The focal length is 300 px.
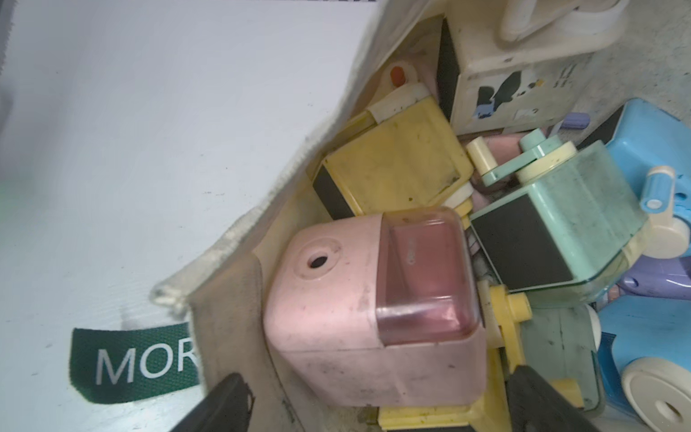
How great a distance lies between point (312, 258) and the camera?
0.435 ft

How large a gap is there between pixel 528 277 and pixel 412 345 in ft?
0.272

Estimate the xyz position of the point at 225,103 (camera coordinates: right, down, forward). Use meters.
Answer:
(-0.122, -0.107, 0.306)

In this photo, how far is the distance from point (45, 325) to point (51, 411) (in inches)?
1.92

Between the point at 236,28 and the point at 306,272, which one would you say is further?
the point at 236,28

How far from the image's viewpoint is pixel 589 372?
168mm

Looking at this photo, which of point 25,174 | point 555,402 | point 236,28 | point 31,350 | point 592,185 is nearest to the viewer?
point 555,402

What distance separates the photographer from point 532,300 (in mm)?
159

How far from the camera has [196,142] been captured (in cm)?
27.9

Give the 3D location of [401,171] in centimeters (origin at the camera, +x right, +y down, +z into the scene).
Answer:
(3.2, -2.4, 17.2)

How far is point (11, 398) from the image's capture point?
0.577ft

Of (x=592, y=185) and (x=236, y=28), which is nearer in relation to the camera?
(x=592, y=185)

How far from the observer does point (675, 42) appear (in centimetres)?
16.4

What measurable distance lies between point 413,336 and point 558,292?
0.289ft

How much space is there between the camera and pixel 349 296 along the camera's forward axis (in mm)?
115

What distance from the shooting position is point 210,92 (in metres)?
0.308

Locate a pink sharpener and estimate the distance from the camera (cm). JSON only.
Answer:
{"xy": [373, 308], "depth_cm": 11.0}

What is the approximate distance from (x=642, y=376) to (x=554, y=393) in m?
0.127
